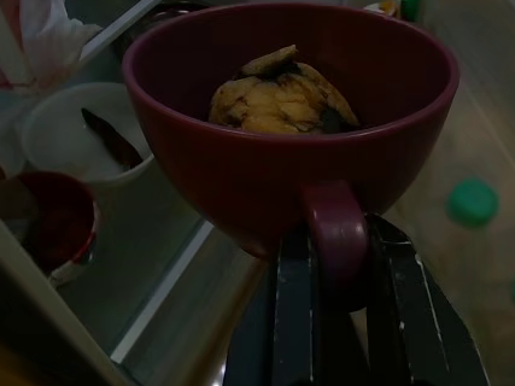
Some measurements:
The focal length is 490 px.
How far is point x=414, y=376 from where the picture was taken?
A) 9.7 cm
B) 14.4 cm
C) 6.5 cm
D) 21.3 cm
C
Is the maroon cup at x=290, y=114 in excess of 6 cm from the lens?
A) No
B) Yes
B
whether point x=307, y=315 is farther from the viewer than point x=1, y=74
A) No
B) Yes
A
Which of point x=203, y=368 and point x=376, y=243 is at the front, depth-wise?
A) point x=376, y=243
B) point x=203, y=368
A
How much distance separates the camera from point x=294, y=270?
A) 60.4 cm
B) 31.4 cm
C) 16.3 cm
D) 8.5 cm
D
